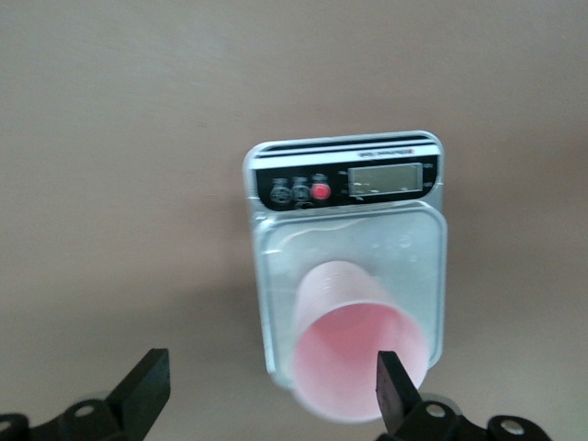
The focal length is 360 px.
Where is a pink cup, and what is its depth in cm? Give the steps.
Pixel: (327, 386)
Edges: (294, 395), (392, 301)
Apparent span = √((392 − 294)² + (395 − 301)²) = 136 px
Real span ≈ 8.4 cm
Distance = focal length × real span ÷ apparent span = 360 × 8.4 ÷ 136 = 22.2 cm
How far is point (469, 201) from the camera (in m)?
0.30
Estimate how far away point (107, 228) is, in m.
0.28
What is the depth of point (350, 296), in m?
0.21
